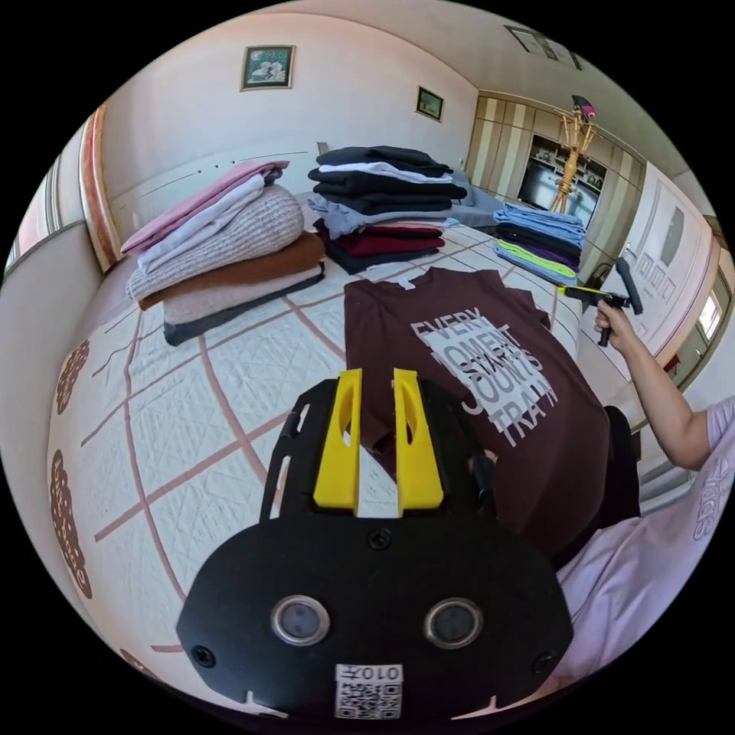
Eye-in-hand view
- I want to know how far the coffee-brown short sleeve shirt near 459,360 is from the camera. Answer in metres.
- 0.354 m.
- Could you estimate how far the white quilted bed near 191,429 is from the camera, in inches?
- 9.9 in.
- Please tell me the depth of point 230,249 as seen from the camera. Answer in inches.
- 11.3 in.
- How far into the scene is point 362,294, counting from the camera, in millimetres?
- 434 mm.
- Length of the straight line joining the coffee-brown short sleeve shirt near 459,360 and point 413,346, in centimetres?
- 8.6 cm.
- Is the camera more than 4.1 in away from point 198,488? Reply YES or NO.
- YES.
